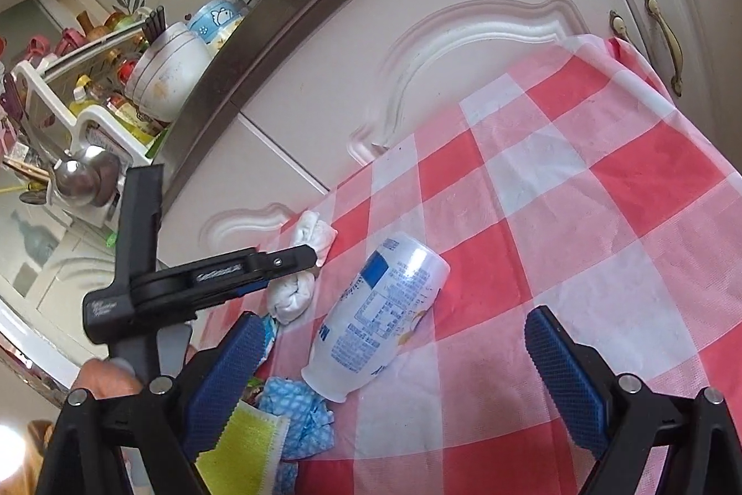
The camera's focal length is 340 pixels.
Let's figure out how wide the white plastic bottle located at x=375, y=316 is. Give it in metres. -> 0.04 metres
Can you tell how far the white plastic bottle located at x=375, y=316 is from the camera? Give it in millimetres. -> 156 millimetres
